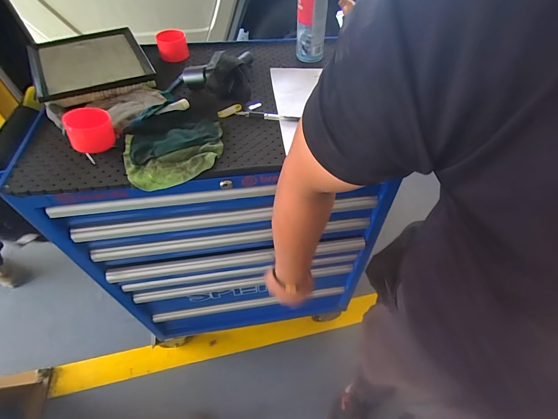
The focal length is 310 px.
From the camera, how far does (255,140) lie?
1.829ft

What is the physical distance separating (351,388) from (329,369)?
12.2cm

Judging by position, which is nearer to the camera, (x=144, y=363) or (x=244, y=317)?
(x=244, y=317)

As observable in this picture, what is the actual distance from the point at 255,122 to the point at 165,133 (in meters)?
0.161

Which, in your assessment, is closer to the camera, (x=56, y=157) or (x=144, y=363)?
(x=56, y=157)

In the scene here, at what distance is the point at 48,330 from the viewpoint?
4.520 feet

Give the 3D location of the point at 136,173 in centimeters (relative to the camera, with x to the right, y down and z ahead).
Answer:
(-22.8, -5.9, 51.8)

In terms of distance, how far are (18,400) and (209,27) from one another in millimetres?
1835

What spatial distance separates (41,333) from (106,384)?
0.404 meters

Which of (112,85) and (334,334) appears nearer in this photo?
(112,85)

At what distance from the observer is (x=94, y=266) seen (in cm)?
71.3

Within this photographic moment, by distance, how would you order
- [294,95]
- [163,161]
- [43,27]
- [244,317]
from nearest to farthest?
[163,161] < [294,95] < [244,317] < [43,27]

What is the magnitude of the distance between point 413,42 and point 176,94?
59.2cm

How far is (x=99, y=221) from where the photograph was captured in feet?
1.979

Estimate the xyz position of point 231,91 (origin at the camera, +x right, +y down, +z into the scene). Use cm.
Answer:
(-9.4, -23.7, 62.1)

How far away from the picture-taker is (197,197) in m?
0.566

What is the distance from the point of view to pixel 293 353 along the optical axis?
49.29 inches

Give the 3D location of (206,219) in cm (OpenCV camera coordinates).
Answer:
(-14.2, 1.9, 63.6)

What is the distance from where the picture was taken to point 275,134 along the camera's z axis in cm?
56.7

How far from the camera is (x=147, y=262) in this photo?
0.731 m

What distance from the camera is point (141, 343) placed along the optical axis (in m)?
1.327

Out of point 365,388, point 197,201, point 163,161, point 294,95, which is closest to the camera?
point 163,161

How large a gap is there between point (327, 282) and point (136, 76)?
0.754 m
